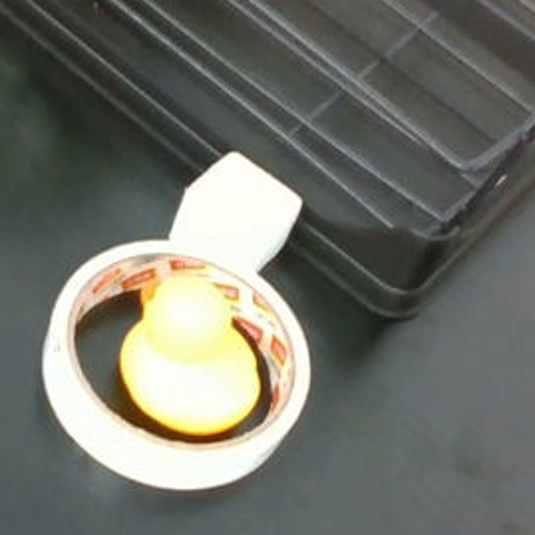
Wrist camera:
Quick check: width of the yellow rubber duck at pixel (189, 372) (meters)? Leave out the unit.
0.043
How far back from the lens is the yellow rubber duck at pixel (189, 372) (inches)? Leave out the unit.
16.2
